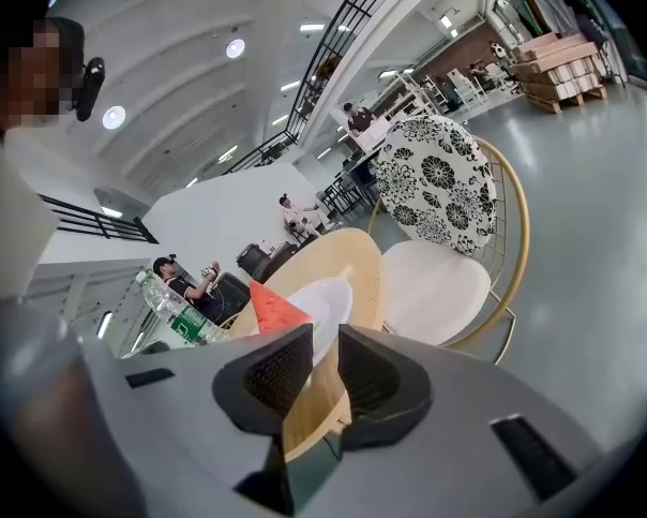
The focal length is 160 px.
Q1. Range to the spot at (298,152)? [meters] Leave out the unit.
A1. 5.13

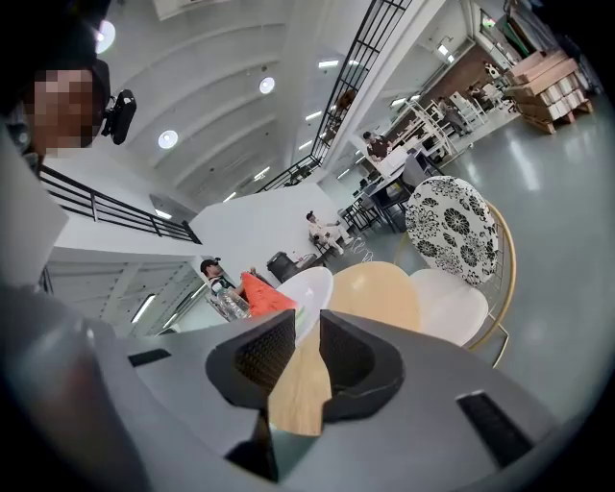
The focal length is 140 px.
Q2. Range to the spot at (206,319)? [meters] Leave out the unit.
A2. 3.96

